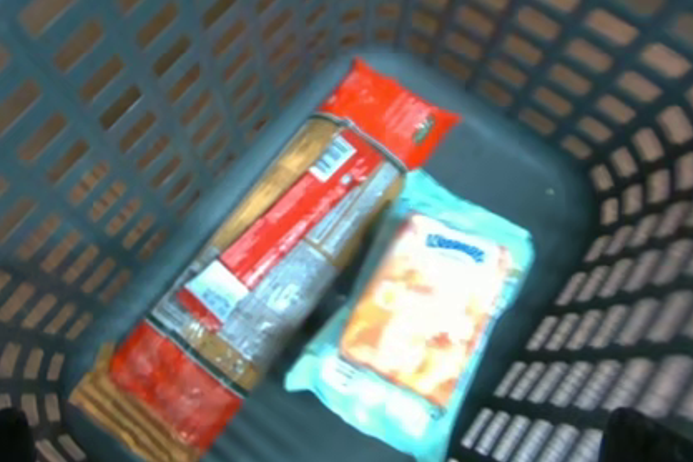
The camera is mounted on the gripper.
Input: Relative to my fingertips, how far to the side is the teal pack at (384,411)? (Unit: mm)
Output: 33 to the right
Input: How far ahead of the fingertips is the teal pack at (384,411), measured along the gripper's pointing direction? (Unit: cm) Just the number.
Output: 10.4
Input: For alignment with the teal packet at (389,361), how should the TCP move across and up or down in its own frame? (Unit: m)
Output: 0.035 to the right, then 0.072 down
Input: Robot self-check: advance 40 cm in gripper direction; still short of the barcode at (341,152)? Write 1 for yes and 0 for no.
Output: 0
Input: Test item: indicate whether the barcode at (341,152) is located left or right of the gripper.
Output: right
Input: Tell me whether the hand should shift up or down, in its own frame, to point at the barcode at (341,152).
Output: down
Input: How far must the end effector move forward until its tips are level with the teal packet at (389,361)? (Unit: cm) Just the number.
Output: 11.5
